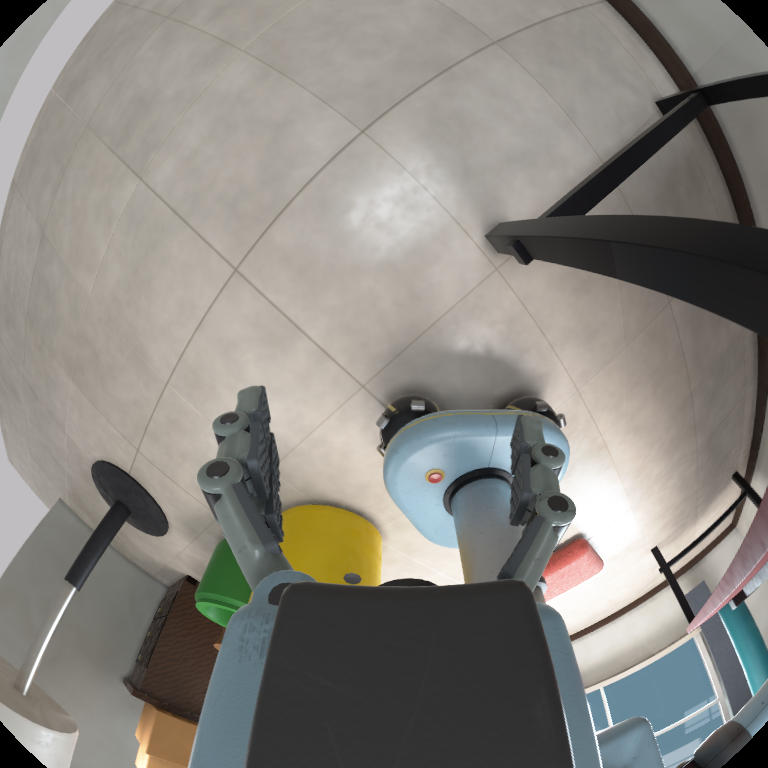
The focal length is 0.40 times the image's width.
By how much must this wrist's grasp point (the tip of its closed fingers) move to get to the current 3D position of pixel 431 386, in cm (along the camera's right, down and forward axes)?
(13.4, -1.4, 74.6)

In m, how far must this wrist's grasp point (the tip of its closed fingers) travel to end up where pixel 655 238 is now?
0.296

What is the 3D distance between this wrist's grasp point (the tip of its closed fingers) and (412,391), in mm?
759

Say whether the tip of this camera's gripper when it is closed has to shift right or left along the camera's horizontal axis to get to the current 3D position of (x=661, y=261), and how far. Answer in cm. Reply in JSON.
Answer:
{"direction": "right", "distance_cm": 24.9}

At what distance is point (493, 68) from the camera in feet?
1.538

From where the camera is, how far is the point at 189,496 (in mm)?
1172

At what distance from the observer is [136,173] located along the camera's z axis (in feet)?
1.906

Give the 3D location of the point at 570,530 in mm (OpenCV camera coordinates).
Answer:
(939, 738, 1232)

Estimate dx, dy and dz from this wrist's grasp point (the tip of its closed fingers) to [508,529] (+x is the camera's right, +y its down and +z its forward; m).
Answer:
(0.248, 0.274, 0.399)

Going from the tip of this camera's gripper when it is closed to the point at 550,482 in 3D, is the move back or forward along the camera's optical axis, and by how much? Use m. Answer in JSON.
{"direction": "back", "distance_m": 0.047}

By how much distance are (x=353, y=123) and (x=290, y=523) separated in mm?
1290

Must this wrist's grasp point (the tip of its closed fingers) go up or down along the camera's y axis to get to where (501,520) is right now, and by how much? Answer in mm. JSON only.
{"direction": "down", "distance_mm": 262}

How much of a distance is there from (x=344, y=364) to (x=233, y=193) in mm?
583

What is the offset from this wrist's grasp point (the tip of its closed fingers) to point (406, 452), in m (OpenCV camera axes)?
(0.046, 0.132, 0.534)

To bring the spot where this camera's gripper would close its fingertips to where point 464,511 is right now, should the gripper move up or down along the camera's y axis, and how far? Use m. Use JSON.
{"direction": "down", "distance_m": 0.266}

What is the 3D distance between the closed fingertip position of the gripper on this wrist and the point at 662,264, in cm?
28.6

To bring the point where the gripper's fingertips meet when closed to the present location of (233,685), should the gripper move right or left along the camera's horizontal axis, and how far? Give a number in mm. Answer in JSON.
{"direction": "left", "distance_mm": 29}

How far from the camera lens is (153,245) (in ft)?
2.284

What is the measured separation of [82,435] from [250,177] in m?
1.565

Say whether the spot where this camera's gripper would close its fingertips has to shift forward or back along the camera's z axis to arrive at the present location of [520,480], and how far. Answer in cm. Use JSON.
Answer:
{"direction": "back", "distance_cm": 4.2}
